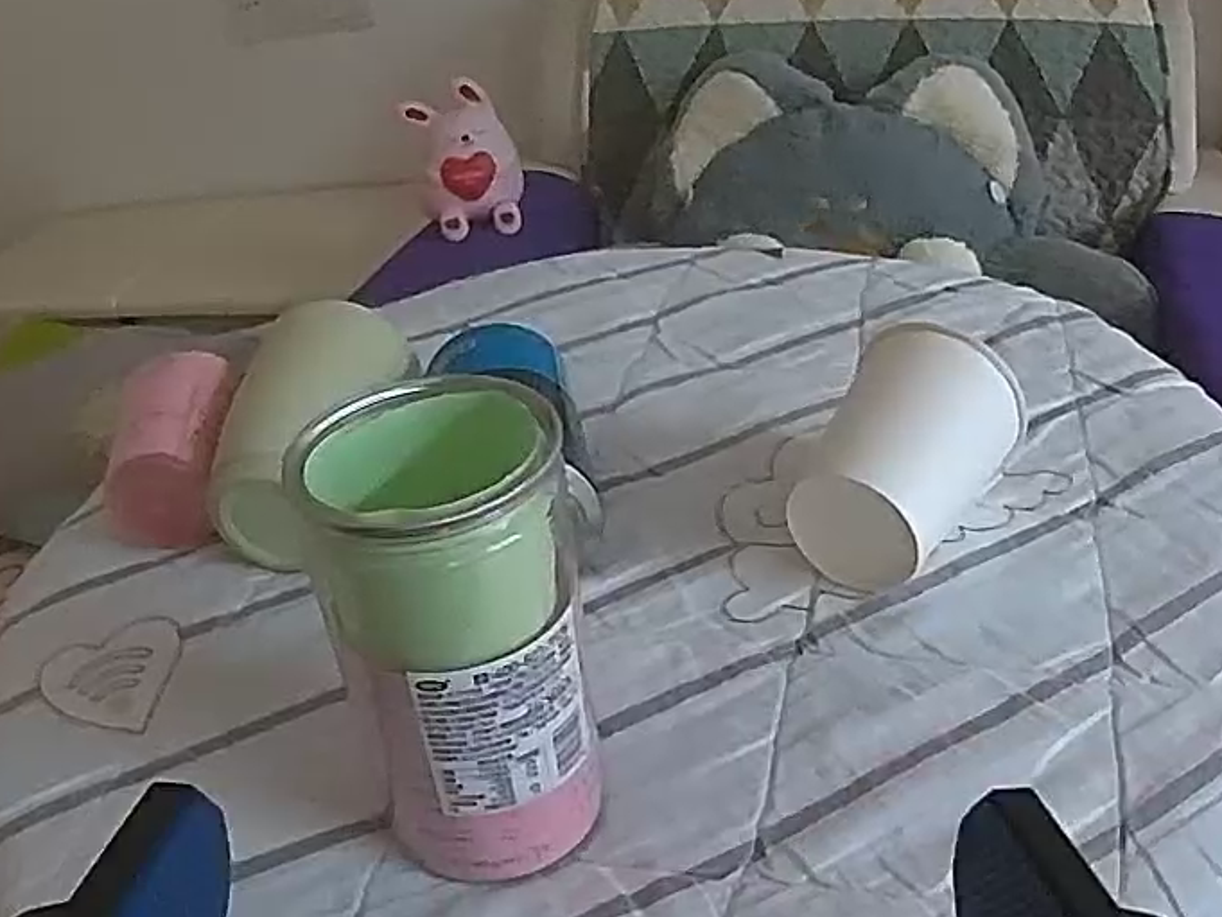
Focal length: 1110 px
Were the white cup exchanged with an item placed at the very middle of the picture, in which direction, right or left, would the item be carried? -> Right.
Swinging the camera to the left, is the white cup lost from view earlier or later than the middle of the current shot? -> Earlier.
